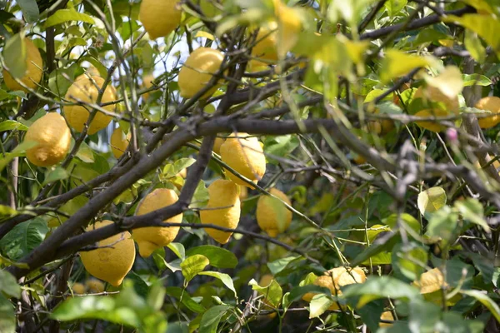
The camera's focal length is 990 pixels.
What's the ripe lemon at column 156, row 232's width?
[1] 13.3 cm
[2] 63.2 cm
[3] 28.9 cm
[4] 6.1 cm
[4] 6.1 cm

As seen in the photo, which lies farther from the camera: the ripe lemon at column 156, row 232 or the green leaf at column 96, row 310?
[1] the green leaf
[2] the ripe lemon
[2] the ripe lemon

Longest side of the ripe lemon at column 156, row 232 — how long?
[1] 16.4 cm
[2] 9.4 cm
[2] 9.4 cm

